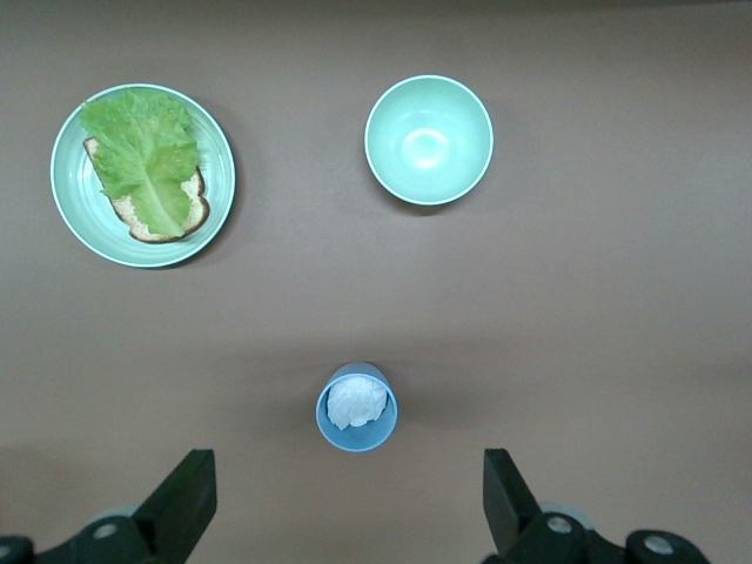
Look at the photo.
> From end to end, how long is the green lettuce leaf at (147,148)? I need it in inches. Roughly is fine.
6 inches
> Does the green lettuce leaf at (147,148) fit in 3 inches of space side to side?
No
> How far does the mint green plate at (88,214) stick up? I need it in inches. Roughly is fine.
1 inch
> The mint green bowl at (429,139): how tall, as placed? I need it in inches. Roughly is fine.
2 inches
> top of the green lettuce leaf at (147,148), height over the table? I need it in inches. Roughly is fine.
2 inches
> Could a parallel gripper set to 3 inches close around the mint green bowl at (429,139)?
No
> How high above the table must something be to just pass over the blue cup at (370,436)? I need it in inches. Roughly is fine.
3 inches
